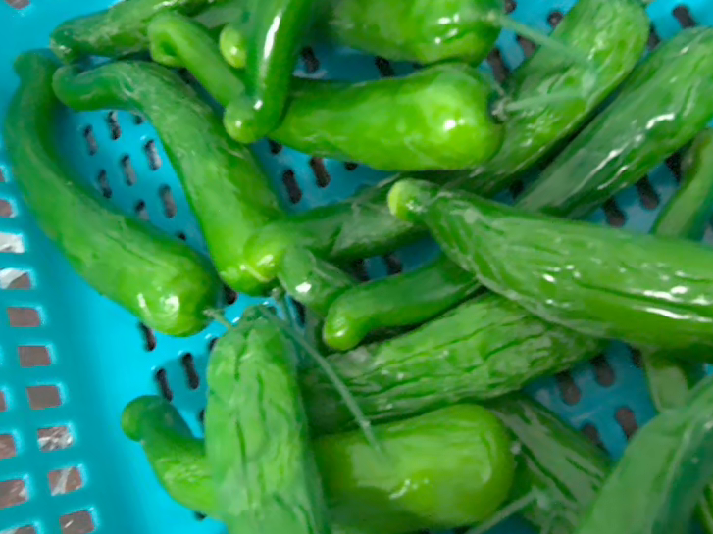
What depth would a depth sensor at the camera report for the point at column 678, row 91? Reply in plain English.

Measured from the camera, the point at column 678, row 91 is 5.6 in away.

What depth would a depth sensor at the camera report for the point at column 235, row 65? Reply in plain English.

Measured from the camera, the point at column 235, row 65 is 7.1 in away.

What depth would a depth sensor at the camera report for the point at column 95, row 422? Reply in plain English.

Measured from the camera, the point at column 95, row 422 is 8.0 in away.

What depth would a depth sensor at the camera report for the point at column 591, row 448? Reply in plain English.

Measured from the camera, the point at column 591, row 448 is 5.7 in away.

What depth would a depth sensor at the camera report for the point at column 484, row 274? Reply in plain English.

Measured from the camera, the point at column 484, row 274 is 5.6 in away.

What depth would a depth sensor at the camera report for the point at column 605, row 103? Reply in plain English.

Measured from the camera, the point at column 605, row 103 is 6.1 in away.

